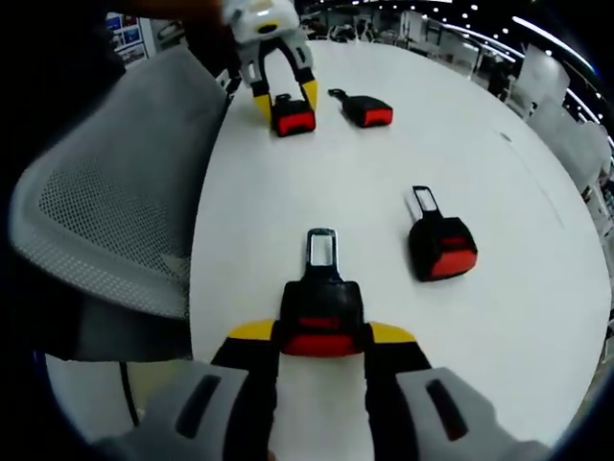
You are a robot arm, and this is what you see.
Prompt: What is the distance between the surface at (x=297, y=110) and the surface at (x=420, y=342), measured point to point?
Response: As the crow flies, the surface at (x=297, y=110) to the surface at (x=420, y=342) is 26.3cm.

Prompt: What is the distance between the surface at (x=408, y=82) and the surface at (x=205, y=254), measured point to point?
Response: As the crow flies, the surface at (x=408, y=82) to the surface at (x=205, y=254) is 59.0cm.

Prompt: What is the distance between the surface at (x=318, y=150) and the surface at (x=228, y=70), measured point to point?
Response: As the crow flies, the surface at (x=318, y=150) to the surface at (x=228, y=70) is 100.4cm.

